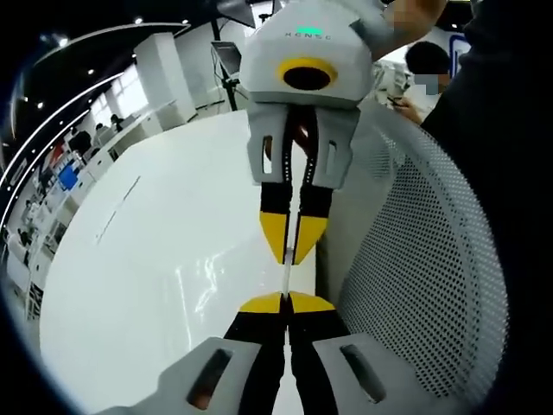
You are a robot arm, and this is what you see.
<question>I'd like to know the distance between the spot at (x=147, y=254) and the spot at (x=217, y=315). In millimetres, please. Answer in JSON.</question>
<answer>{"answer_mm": 196}</answer>
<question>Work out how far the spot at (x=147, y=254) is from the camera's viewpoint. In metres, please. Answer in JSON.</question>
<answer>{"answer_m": 0.271}</answer>
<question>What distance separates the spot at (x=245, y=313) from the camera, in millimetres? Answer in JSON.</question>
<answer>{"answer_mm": 81}</answer>
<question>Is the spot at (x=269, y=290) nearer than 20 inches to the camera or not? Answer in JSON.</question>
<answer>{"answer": true}</answer>
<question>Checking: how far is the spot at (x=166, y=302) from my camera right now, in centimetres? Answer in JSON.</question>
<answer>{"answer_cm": 20.7}</answer>
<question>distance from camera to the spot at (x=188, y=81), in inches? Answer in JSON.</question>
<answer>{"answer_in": 142.2}</answer>
